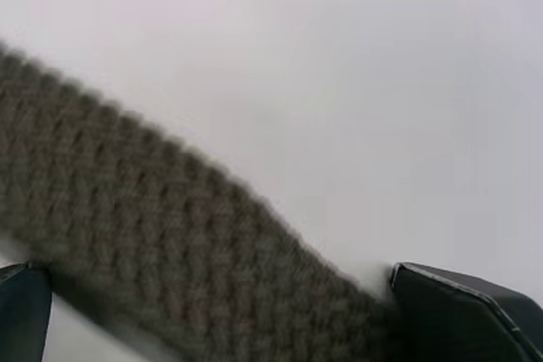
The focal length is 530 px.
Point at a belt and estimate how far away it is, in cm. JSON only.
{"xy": [172, 245], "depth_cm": 8.7}
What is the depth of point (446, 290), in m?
0.077
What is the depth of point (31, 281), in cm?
7.7
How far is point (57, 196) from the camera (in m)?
0.089
